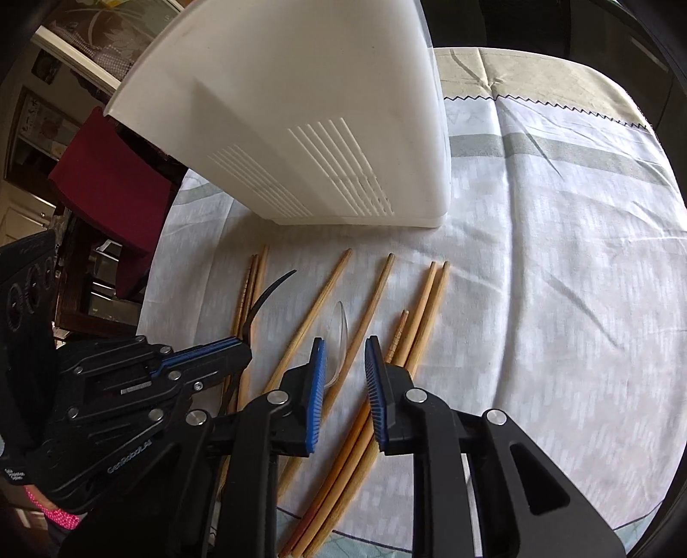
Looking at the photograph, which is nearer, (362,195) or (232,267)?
(362,195)

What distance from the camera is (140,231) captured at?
2.535 ft

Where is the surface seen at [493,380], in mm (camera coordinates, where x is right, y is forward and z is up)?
(80, 116, -51)

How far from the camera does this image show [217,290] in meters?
0.215

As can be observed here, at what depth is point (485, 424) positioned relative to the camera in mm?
64

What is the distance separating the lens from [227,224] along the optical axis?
234mm

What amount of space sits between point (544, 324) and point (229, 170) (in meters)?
0.188

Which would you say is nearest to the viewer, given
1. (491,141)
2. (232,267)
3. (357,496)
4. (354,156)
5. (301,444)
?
(301,444)

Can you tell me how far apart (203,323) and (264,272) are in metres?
0.080

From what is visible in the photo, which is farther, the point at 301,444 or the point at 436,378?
the point at 436,378

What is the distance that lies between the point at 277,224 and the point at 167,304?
16.4 centimetres

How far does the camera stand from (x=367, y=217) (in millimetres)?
155

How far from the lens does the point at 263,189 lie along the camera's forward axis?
14.1cm

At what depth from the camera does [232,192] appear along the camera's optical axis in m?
0.151

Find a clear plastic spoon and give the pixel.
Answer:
[339, 339]

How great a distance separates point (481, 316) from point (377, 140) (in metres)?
0.103

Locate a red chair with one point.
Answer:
(107,172)

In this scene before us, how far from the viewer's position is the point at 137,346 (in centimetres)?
11.1

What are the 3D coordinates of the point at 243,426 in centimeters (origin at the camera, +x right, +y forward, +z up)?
(-2.8, 6.4, -4.1)
